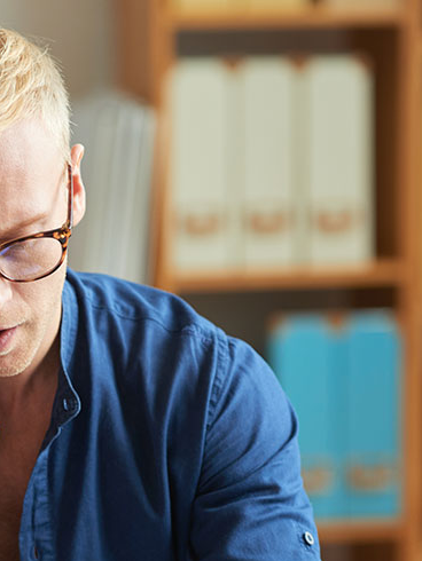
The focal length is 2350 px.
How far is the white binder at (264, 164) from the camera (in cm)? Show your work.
Opposite edges: (267, 57), (269, 268)
True span ~ 31.8 cm
Span in the image = sqrt((269 - 267)**2 + (268 - 57)**2) = 211 px
Depth = focal length * true span / span in the image = 2350 * 31.8 / 211 = 354.2 cm
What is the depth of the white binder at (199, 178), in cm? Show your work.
Opposite edges: (199, 58), (205, 271)
True span ~ 31.9 cm
Span in the image = sqrt((205 - 199)**2 + (271 - 58)**2) = 213 px
Depth = focal length * true span / span in the image = 2350 * 31.9 / 213 = 351.9 cm
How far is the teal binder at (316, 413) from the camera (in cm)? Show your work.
Opposite edges: (315, 314), (317, 519)
True span ~ 31.1 cm
Span in the image = sqrt((317 - 315)**2 + (519 - 314)**2) = 205 px
Depth = focal length * true span / span in the image = 2350 * 31.1 / 205 = 356.5 cm
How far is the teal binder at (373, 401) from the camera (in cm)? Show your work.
Opposite edges: (373, 311), (372, 518)
True span ~ 31.6 cm
Span in the image = sqrt((373 - 372)**2 + (518 - 311)**2) = 207 px
Depth = focal length * true span / span in the image = 2350 * 31.6 / 207 = 358.7 cm
